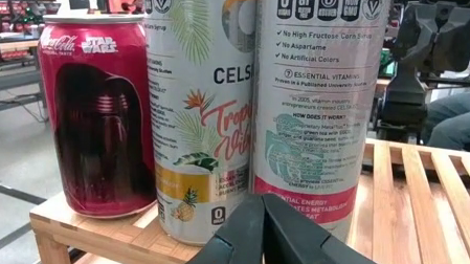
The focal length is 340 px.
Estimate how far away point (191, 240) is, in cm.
19.5
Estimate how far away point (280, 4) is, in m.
0.13
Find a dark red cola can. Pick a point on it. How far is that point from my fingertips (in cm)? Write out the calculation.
Where the fingertips would meet: pixel (264, 209), depth ≈ 11.0 cm
Dark red cola can: pixel (99, 116), depth ≈ 18.9 cm
Ahead = object depth - fingertip depth = 18.9 - 11.0 = 7.9 cm
Right of the fingertips ≈ -8.4 cm
Down from the fingertips ≈ -3.8 cm
Straight-line distance = sqrt(ahead^2 + right^2 + down^2) = sqrt(7.9^2 + (-8.4)^2 + (-3.8)^2) = 12.1 cm
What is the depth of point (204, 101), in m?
0.16
